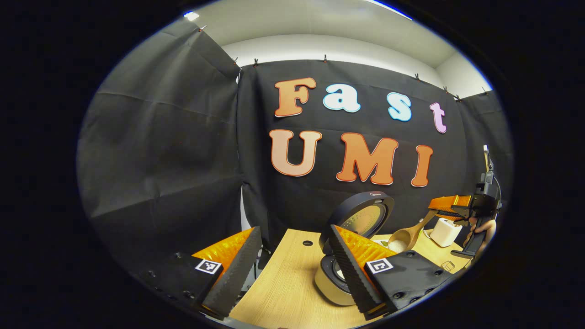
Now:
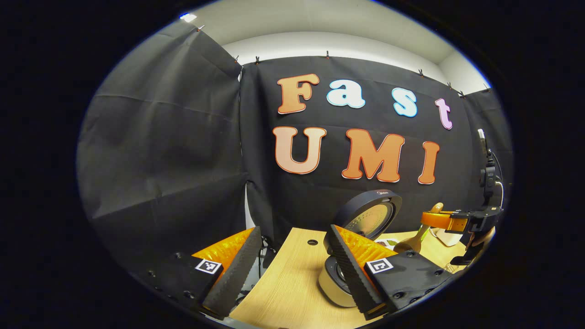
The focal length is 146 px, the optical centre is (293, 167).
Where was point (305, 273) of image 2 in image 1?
[301, 272]
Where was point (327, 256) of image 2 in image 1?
[322, 256]
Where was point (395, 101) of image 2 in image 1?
[389, 106]
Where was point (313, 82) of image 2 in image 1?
[310, 85]
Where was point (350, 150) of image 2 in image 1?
[344, 153]
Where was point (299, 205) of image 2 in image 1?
[294, 206]
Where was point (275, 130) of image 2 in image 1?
[271, 133]
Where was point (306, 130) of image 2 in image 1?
[302, 134]
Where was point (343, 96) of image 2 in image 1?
[339, 100]
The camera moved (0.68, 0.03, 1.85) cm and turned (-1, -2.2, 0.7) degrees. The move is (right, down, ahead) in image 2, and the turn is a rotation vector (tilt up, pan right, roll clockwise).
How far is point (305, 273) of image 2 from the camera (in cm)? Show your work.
In image 1: (301, 272)
Lens distortion: too large to triangulate
Depth by eye ~ 43.5 cm
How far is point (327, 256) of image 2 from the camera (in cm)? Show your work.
In image 1: (322, 256)
Lens distortion: too large to triangulate
Depth by eye ~ 55.3 cm
